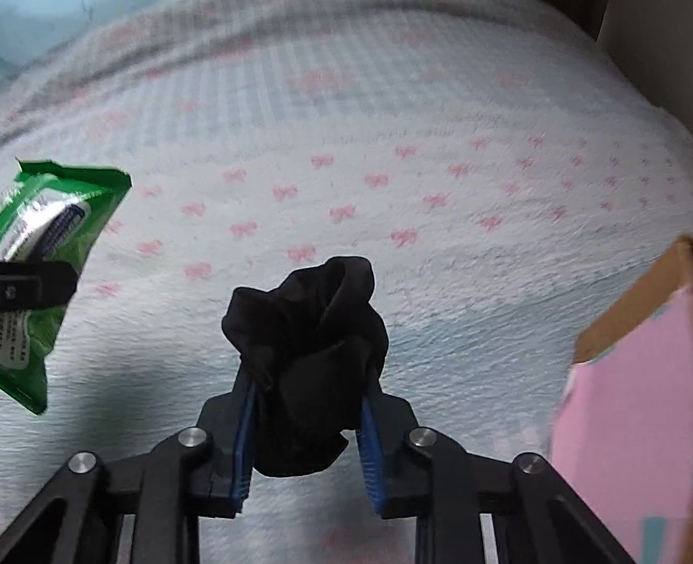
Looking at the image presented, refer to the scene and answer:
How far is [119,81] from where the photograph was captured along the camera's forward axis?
0.30 m

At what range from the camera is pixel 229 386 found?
0.514 feet

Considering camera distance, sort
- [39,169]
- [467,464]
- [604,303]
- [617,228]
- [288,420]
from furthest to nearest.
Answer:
[617,228]
[604,303]
[39,169]
[288,420]
[467,464]

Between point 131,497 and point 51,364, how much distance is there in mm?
150

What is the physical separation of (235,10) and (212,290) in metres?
0.36

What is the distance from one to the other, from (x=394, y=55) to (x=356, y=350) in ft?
1.06

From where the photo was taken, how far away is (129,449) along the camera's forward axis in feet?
0.45

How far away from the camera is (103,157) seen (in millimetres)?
235

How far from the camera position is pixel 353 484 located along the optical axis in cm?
13.8

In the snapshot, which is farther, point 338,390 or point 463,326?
point 463,326

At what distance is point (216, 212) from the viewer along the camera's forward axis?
0.682ft

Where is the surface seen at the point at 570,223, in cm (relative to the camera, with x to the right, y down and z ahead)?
(15.2, -3.8, 21.2)

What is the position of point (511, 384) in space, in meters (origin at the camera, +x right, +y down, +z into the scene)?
(0.080, 0.049, 0.160)

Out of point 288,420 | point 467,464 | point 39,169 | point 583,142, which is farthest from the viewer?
point 583,142

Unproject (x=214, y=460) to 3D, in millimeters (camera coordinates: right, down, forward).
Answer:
(-28, 39, 70)

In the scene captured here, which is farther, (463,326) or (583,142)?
(583,142)

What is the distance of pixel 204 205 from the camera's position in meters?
0.21

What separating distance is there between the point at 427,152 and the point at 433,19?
274 mm

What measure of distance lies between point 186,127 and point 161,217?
0.09m

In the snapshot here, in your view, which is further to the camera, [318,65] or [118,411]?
[318,65]

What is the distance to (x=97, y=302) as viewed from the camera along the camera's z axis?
0.568 ft

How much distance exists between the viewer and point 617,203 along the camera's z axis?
0.23 meters

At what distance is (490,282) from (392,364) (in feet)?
0.23
